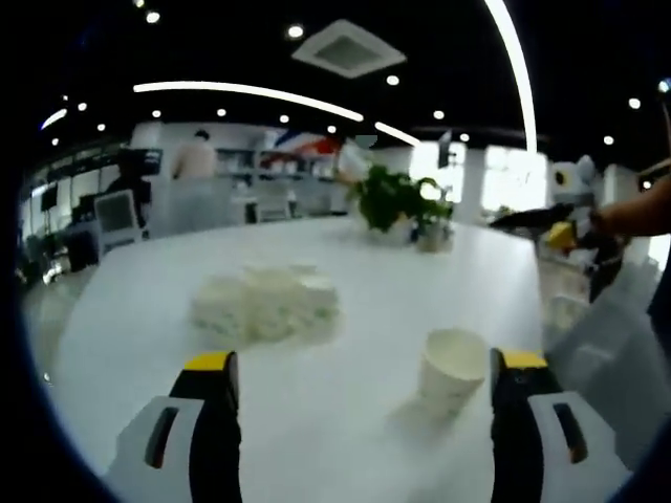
farther item, point (464, 310) vs the single paper cup near (453, 369) = point (464, 310)
extra camera distance the potted plant near (398, 204) compared to point (412, 282) (cm) = 23.2
the white desk near (347, 419) depth value (cm) = 17.5
point (501, 178) depth (from camera) (cm) = 434.4
